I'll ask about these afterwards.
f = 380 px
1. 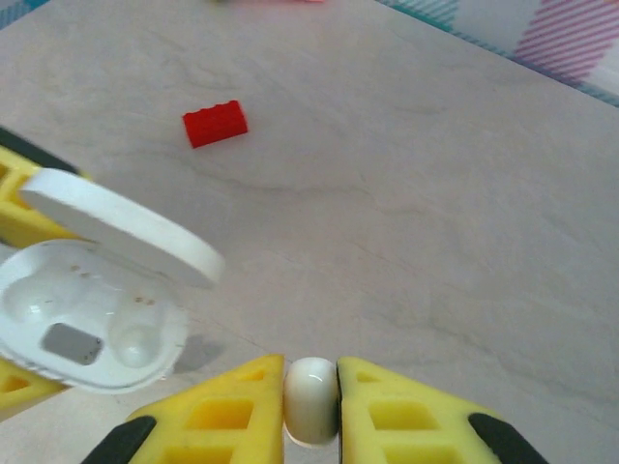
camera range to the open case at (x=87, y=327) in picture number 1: 11 cm.
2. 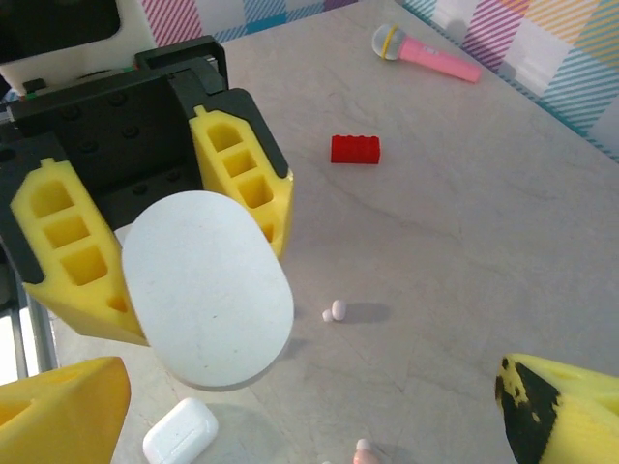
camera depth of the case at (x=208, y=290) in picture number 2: 10 cm.
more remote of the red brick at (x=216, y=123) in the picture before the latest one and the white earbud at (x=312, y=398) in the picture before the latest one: The red brick.
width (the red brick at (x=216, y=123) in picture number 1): 4 cm.
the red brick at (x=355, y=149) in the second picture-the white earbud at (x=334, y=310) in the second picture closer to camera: The white earbud.
